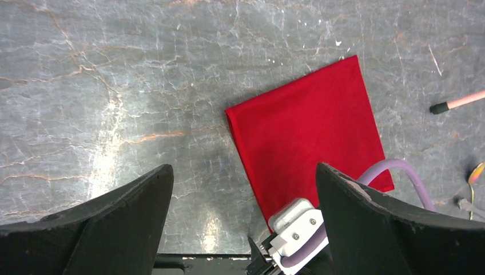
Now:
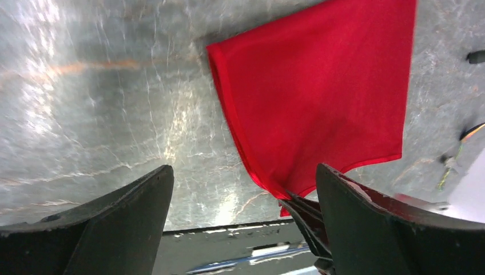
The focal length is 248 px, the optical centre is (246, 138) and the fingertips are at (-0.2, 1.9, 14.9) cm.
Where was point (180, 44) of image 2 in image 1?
[206, 120]
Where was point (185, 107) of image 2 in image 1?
[211, 157]
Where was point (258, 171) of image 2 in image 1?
[267, 203]
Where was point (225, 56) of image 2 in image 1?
[235, 114]
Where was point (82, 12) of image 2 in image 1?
[157, 108]
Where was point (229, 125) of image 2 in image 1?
[243, 164]
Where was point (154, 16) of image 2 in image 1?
[193, 107]
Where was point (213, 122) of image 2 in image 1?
[229, 167]
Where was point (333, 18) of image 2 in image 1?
[305, 87]
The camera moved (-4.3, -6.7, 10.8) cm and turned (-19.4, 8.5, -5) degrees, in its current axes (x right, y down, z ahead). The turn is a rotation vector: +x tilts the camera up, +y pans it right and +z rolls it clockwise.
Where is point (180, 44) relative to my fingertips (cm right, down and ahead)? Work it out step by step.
In image 1: (206, 120)
Lens distortion: small
Corrected for the turn = (206, 120) rotated by (19.4, -8.5, 5) degrees = (167, 22)
Disparity in y = 22 − 44 = -22 px
Pixels from centre = 22 − 138 = -116 px
Depth = (focal length × move down − pixels from centre × move ahead) ÷ disparity = (248 × (-6.7) − (-116) × 10.8) ÷ (-22) = (-1661.6 − (-1252.8)) ÷ (-22) = -408.8 ÷ (-22) = 18.6 cm
Right of the camera = (x − centre x) × depth ÷ focal length = (180 − 246) × 18.6 ÷ 248 = -5.0 cm
Down from the camera = (y − centre y) × depth ÷ focal length = (44 − 138) × 18.6 ÷ 248 = -7.1 cm
From the fingertips = (right, down, depth) − fingertips = (-5.0, -7.1, 18.6) − (-0.2, 1.9, 14.9) = (-4.8, -9.0, 3.7) cm
Between the fingers? no
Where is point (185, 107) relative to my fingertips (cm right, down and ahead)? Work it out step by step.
In image 1: (211, 157)
Lens distortion: small
Corrected for the turn = (211, 157) rotated by (19.4, -8.5, 5) degrees = (172, 65)
Disparity in y = 65 − 107 = -42 px
Pixels from centre = 65 − 138 = -73 px
Depth = (focal length × move down − pixels from centre × move ahead) ÷ disparity = (248 × (-6.7) − (-73) × 10.8) ÷ (-42) = (-1661.6 − (-788.4)) ÷ (-42) = -873.2 ÷ (-42) = 20.8 cm
Right of the camera = (x − centre x) × depth ÷ focal length = (185 − 246) × 20.8 ÷ 248 = -5.1 cm
Down from the camera = (y − centre y) × depth ÷ focal length = (107 − 138) × 20.8 ÷ 248 = -2.6 cm
From the fingertips = (right, down, depth) − fingertips = (-5.1, -2.6, 20.8) − (-0.2, 1.9, 14.9) = (-4.9, -4.5, 5.9) cm
Between the fingers? no
